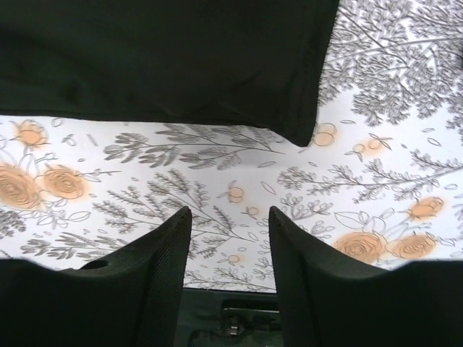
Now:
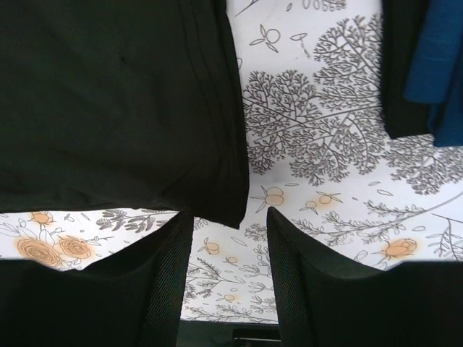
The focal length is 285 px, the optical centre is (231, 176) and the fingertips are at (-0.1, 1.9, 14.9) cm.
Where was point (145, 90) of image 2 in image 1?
out of view
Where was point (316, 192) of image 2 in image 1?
[368, 134]
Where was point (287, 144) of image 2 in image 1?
[359, 71]
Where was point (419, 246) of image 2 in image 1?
[443, 207]
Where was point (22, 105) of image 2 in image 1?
out of view
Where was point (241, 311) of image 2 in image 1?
[240, 277]
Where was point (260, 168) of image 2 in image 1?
[322, 97]
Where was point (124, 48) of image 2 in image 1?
out of view
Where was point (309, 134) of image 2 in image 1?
[385, 62]
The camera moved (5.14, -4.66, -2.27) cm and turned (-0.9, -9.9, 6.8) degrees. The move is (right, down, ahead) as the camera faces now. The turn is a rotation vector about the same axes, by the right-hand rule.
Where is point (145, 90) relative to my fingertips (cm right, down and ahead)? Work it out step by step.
In image 1: out of view, so can't triangulate
Depth ≈ 14.0 cm
Right of the camera = (x − centre x) × depth / focal length = (145 − 231) × 14.0 / 285 = -4.2 cm
Down from the camera = (y − centre y) × depth / focal length = (90 − 176) × 14.0 / 285 = -4.2 cm
Offset = (right, down, depth) − fingertips = (-4.2, -4.2, 14.0) − (-0.1, 1.9, 14.9) = (-4.1, -6.1, -0.9) cm
Would closing now pinch that exact spot? no
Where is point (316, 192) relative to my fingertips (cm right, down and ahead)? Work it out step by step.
In image 1: (368, 134)
Lens distortion: small
With the camera's turn undone = (368, 134) rotated by (0.9, 9.9, -6.8) degrees = (428, 104)
Parallax in x = 428 − 316 = 112 px
Pixels from centre = 428 − 231 = 197 px
Depth = (focal length × move right − pixels from centre × move ahead) / parallax = (285 × 5.14 − 197 × (-2.27)) / 112 = (1464.9 − (-447.19)) / 112 = 1912.09 / 112 = 17.1 cm
Right of the camera = (x − centre x) × depth / focal length = (316 − 231) × 17.1 / 285 = 5.1 cm
Down from the camera = (y − centre y) × depth / focal length = (192 − 176) × 17.1 / 285 = 1.0 cm
Offset = (right, down, depth) − fingertips = (5.1, 1.0, 17.1) − (-0.1, 1.9, 14.9) = (5.2, -0.9, 2.2) cm
Would closing now pinch that exact spot? no
